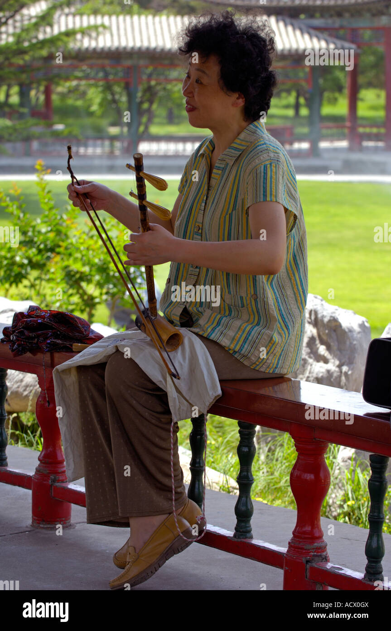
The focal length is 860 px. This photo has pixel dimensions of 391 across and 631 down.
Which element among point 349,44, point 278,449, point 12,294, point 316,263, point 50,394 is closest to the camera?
point 50,394

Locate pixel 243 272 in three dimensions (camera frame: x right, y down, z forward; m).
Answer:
(0.11, -0.10, 2.01)

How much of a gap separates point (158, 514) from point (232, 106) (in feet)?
3.45

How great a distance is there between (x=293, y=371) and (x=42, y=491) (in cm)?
94

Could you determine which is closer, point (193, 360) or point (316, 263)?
point (193, 360)

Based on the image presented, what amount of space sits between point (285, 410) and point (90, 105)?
2461 centimetres

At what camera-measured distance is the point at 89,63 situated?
1830cm

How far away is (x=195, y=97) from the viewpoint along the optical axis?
2.22 meters

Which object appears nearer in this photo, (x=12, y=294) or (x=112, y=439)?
(x=112, y=439)

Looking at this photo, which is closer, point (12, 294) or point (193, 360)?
point (193, 360)

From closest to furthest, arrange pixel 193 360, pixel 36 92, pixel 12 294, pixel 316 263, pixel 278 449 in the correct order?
pixel 193 360
pixel 278 449
pixel 12 294
pixel 316 263
pixel 36 92

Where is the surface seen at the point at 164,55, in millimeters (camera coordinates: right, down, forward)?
(-674, -5605, 18547)

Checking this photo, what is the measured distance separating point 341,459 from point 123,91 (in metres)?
23.0

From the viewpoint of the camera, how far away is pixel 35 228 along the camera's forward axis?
6.20 meters

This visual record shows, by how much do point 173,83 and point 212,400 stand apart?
21656mm

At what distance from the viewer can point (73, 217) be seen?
6.00 meters

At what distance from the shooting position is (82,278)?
590cm

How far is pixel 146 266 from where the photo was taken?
81.0 inches

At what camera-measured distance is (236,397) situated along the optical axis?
2.10m

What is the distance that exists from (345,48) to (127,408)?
18.6 meters

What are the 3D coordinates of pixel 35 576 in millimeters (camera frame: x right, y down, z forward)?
(-433, 707, 2330)

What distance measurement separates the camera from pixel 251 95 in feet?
7.27

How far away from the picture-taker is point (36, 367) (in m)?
2.64
